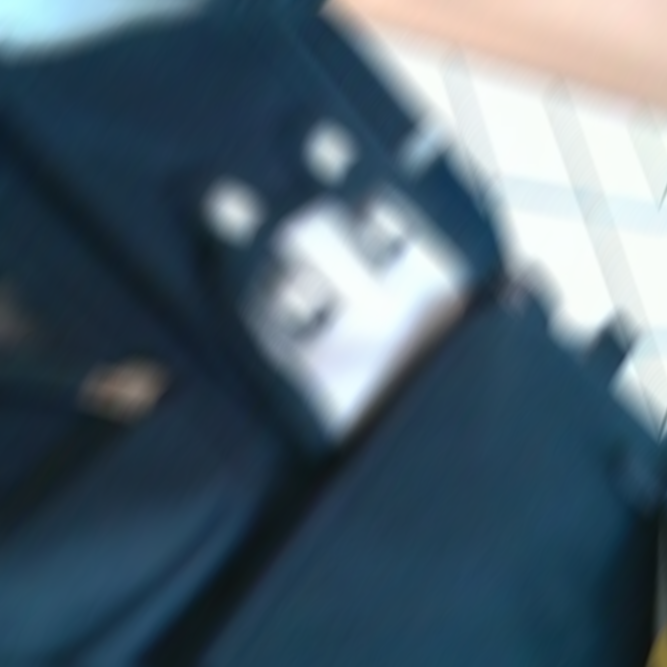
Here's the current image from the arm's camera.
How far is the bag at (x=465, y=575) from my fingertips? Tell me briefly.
About 146 mm straight-line.
